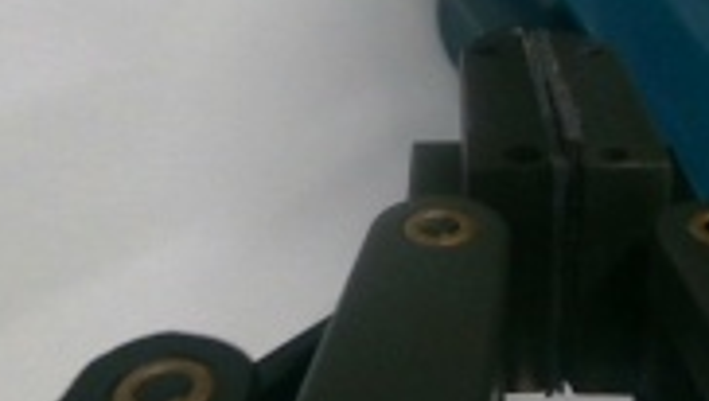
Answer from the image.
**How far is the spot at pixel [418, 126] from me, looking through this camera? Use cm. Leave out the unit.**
16.0

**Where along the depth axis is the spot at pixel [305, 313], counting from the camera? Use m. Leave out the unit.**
0.151

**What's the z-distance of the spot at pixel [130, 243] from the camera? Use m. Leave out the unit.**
0.147

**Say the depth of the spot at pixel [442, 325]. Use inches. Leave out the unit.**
2.6

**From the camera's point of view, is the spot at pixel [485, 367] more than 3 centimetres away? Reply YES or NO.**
YES

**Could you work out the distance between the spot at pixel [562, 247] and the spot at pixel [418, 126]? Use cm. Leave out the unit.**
8.1

